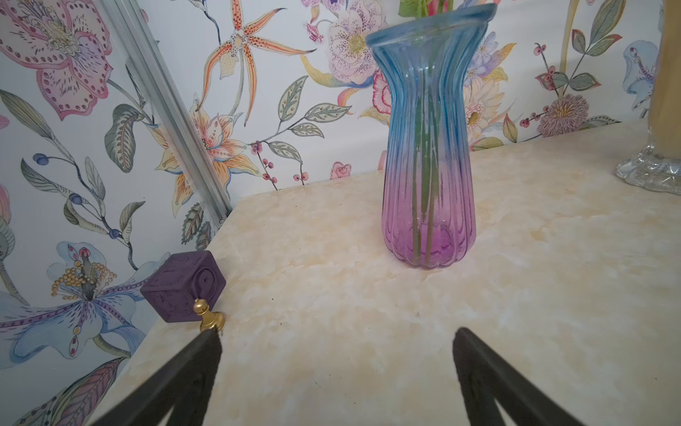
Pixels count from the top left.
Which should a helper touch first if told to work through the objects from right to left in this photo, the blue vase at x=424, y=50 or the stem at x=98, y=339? The blue vase.
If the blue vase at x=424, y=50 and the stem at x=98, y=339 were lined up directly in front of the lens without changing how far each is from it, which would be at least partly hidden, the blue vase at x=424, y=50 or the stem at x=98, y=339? The stem.
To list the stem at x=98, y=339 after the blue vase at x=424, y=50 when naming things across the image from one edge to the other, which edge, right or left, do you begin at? Right.
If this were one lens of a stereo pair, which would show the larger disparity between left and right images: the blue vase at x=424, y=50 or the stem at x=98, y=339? The blue vase.
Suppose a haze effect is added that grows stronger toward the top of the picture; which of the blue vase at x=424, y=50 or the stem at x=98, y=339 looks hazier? The blue vase.
